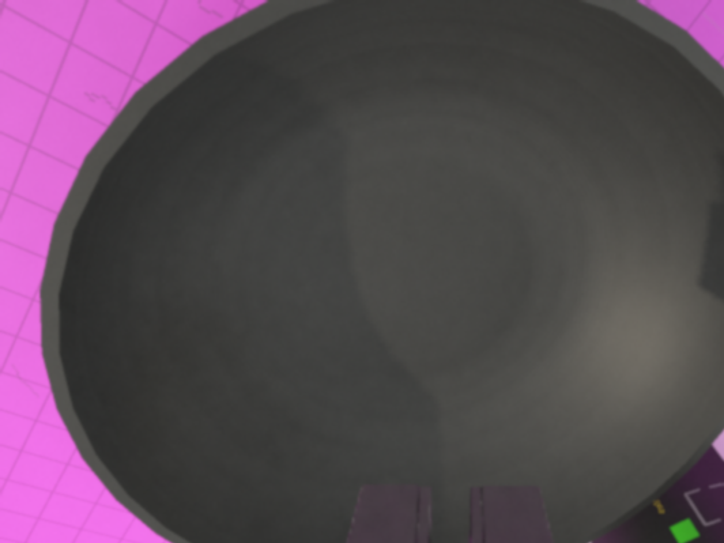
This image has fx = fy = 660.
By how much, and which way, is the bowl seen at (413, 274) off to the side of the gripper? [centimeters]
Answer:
1.0 to the left
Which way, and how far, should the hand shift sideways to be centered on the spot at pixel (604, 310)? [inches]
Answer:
1.7 to the right
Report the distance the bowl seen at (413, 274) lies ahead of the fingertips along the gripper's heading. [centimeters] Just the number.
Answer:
7.7
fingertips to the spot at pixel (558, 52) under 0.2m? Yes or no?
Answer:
yes
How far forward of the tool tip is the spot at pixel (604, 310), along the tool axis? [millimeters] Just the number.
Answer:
80
